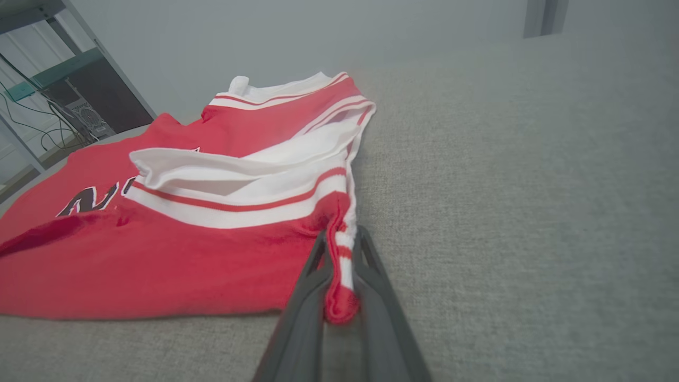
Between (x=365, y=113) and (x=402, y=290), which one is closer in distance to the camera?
(x=402, y=290)

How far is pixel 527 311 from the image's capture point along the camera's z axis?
8.4 centimetres

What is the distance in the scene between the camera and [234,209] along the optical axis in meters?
0.138

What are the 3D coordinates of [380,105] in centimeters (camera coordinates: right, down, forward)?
(3.3, -8.1, 20.2)

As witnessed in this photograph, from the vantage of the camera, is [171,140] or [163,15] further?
[163,15]

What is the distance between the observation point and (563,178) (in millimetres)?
112

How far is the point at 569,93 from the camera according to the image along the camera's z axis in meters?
0.150

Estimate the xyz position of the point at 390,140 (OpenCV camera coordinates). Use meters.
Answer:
(0.033, -0.045, 0.165)

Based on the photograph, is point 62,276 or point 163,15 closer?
point 62,276

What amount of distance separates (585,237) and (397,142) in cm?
10.2

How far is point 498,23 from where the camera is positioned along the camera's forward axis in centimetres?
47.2

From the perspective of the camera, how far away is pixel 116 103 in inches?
43.86

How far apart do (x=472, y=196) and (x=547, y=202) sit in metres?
0.029

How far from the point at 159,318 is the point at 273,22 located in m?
0.603

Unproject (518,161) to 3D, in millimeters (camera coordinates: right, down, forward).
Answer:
(88, -24, 125)

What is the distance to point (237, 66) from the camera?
2.010ft

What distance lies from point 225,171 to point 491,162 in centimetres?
14.3

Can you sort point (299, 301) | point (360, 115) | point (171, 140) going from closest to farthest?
point (299, 301)
point (360, 115)
point (171, 140)

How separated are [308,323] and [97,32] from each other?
895mm

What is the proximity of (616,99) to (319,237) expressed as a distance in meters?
0.179

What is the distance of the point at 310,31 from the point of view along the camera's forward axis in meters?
0.536

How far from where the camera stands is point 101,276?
13.9 centimetres

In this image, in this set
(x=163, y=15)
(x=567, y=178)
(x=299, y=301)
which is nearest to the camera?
(x=299, y=301)
